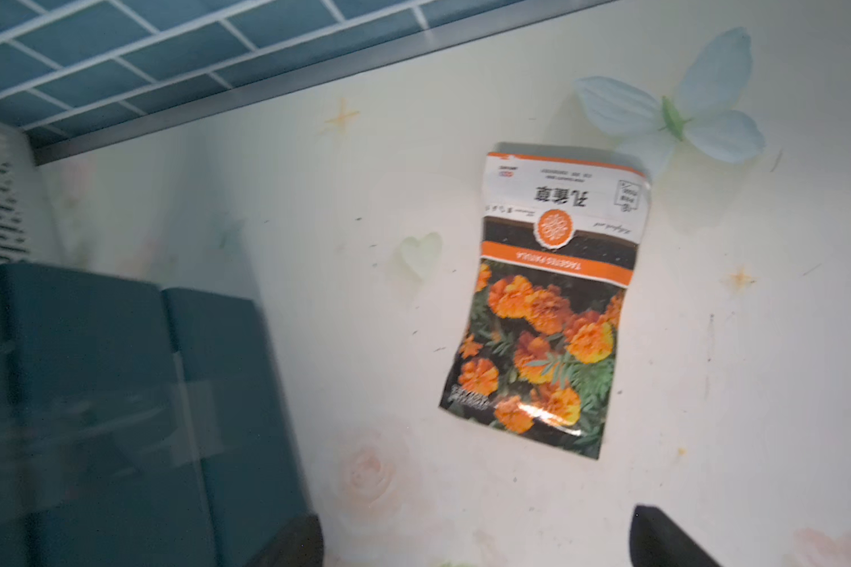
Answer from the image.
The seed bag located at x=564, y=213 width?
95 mm
